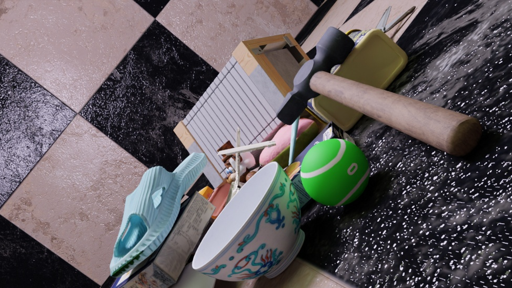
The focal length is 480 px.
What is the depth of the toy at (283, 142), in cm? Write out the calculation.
Edges: (307, 118), (262, 166)
True size parallel to the image plane ≈ 10.5 cm
Apparent size = sqrt((307 - 262)^2 + (166 - 118)^2) = 66 px
Depth = focal length * true size / apparent size = 480 * 10.5 / 66 = 76.4 cm
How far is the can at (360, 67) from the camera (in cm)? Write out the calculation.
Edges: (388, 36), (319, 116)
True size parallel to the image plane ≈ 14.6 cm
Apparent size = sqrt((388 - 319)^2 + (116 - 36)^2) = 106 px
Depth = focal length * true size / apparent size = 480 * 14.6 / 106 = 66.1 cm
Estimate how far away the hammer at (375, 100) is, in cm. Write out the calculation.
Edges: (318, 41), (476, 145)
True size parallel to the image plane ≈ 19.0 cm
Apparent size = sqrt((476 - 318)^2 + (145 - 41)^2) = 189 px
Depth = focal length * true size / apparent size = 480 * 19.0 / 189 = 48.3 cm
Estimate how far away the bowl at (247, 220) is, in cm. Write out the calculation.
Edges: (281, 167), (198, 271)
True size parallel to the image plane ≈ 14.5 cm
Apparent size = sqrt((281 - 198)^2 + (271 - 167)^2) = 133 px
Depth = focal length * true size / apparent size = 480 * 14.5 / 133 = 52.3 cm
